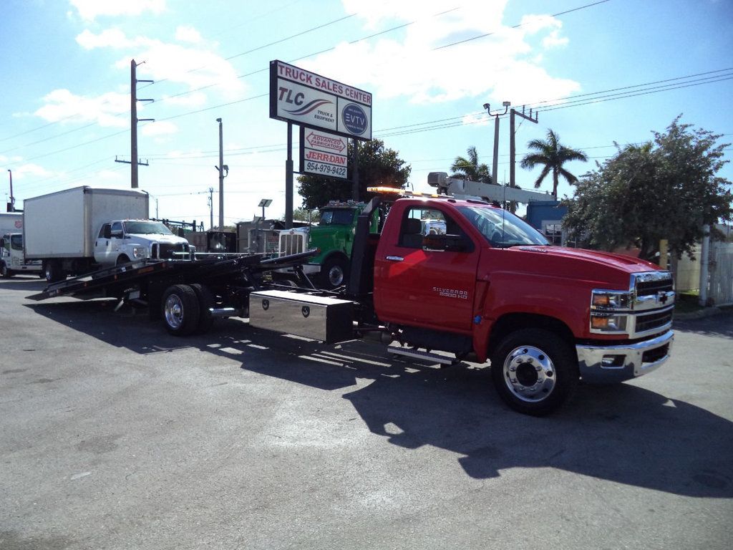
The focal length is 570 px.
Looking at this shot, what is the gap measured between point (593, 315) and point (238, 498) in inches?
134

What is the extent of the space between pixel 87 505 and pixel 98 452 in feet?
3.15

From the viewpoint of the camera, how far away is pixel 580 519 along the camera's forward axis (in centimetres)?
362

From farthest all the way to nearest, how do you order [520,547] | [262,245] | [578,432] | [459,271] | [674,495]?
1. [262,245]
2. [459,271]
3. [578,432]
4. [674,495]
5. [520,547]

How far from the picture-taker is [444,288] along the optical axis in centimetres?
627

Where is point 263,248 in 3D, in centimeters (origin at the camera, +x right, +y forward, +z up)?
(-353, 1973, 92)

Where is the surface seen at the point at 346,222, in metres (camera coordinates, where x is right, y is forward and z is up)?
(-0.55, 15.37, 1.41)

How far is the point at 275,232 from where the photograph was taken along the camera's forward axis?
20016mm

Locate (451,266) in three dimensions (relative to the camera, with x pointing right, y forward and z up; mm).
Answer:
(921, 6238, 97)

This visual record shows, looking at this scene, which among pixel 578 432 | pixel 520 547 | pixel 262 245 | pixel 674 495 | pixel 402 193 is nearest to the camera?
pixel 520 547

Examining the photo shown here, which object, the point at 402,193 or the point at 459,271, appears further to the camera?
the point at 402,193

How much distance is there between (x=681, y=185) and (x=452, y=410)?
1125 cm

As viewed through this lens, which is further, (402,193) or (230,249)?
(230,249)

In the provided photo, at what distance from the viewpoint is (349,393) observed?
6.44m

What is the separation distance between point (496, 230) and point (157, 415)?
4.05 meters

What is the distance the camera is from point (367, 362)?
800 cm

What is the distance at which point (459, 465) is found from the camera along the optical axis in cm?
446

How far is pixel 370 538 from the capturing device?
3.36 m

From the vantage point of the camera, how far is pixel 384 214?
26.1ft

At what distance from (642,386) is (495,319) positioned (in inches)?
93.9

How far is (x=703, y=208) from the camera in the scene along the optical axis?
13891 millimetres

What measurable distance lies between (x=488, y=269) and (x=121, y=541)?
4.08 metres

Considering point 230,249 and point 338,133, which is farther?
point 230,249
